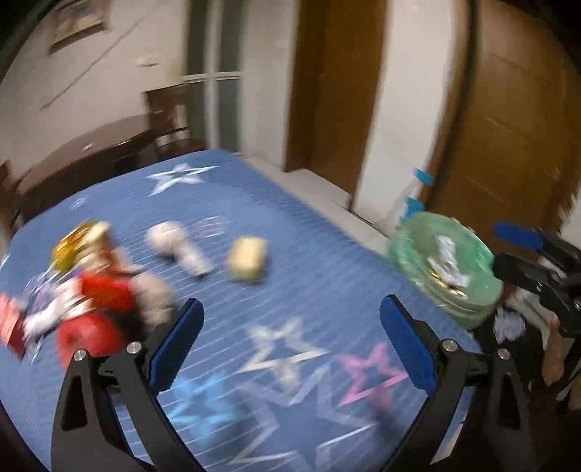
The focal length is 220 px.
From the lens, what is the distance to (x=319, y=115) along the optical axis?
5.838 ft

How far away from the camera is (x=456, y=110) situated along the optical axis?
2.566 ft

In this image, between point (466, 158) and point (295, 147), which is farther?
point (295, 147)

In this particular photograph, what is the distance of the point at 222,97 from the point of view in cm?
179.7

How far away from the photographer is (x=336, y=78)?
1.447m

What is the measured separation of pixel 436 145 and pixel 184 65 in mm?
2040

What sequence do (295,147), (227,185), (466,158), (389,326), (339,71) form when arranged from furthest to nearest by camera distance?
(295,147), (339,71), (466,158), (227,185), (389,326)

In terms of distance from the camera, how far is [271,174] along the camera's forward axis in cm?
205.0

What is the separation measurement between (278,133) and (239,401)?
2.151 m

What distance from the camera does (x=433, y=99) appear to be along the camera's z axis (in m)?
0.828

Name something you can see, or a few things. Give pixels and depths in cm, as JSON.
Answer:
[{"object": "blue cloth", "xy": [309, 254], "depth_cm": 26.0}]

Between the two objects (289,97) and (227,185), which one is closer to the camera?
(227,185)

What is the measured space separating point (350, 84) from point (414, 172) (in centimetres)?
90.1

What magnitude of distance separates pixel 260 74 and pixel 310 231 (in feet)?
7.397

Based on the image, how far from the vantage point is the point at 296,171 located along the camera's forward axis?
2143mm

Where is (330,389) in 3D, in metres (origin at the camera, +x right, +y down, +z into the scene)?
(0.030, 0.117, 0.146)

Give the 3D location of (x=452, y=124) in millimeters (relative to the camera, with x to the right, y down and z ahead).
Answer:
(834, -610, 823)

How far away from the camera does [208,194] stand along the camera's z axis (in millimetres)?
359
